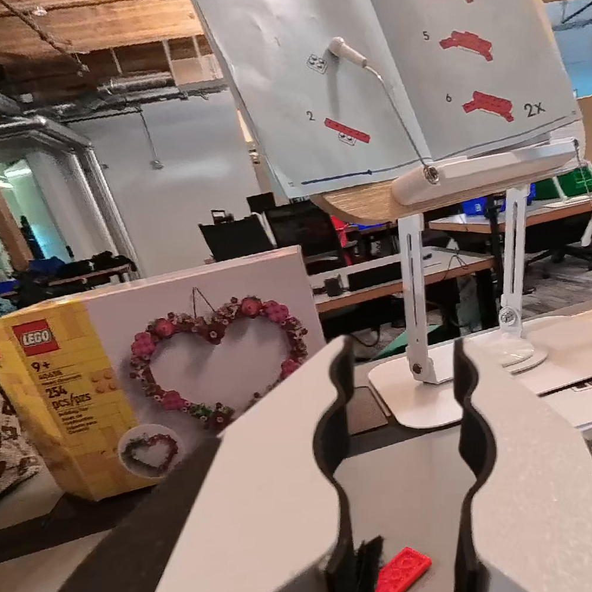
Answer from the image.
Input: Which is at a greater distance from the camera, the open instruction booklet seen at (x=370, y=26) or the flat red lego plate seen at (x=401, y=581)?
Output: The open instruction booklet, I'd say.
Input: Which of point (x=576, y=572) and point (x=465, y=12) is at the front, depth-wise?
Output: The nearer one is point (x=576, y=572).
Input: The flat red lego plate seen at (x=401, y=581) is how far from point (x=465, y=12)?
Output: About 362 millimetres apart.
